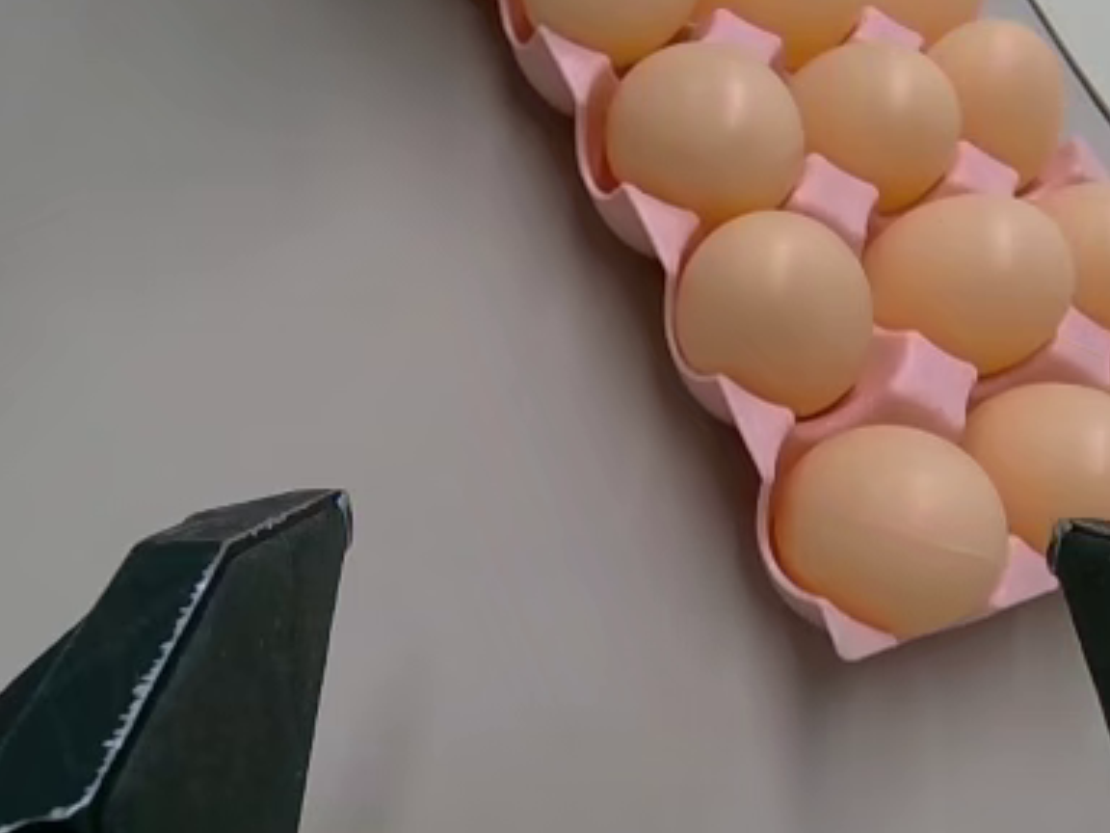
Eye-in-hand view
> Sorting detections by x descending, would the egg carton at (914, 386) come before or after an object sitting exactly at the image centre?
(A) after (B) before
(B) before
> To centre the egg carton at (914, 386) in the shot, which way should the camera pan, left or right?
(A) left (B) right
(B) right
